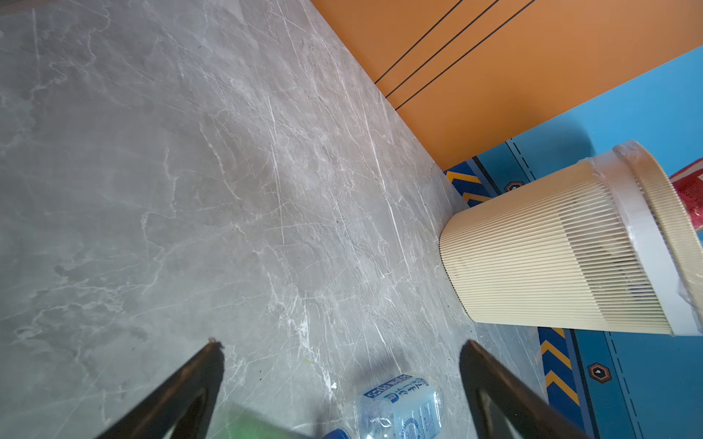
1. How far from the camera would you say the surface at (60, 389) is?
Maybe 0.155 m.
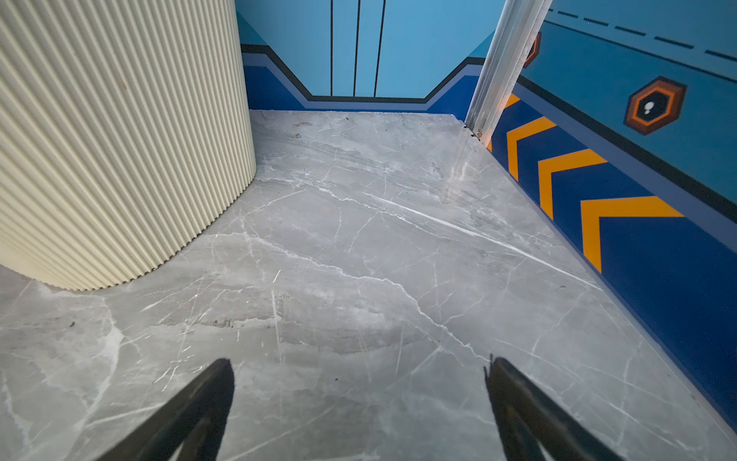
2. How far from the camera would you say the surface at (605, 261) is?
Maybe 0.291 m.
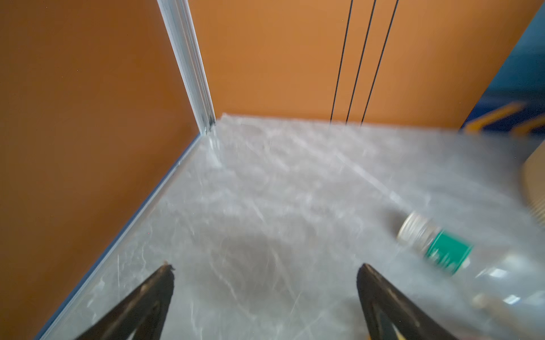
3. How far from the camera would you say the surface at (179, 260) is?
Maybe 0.256 m.
